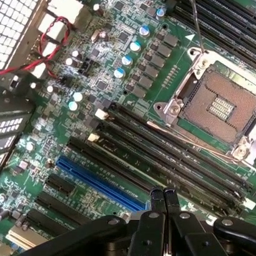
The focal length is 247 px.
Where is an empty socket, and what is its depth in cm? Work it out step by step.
Location: (221, 109)
Edges: (193, 91), (249, 124)
Apparent span = √((249 - 193)² + (124 - 91)²) = 65 px
Real span ≈ 5.7 cm
Depth = focal length × real span / apparent span = 247 × 5.7 / 65 = 21.7 cm
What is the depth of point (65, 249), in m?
0.081
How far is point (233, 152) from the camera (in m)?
0.215
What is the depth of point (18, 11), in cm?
16.3
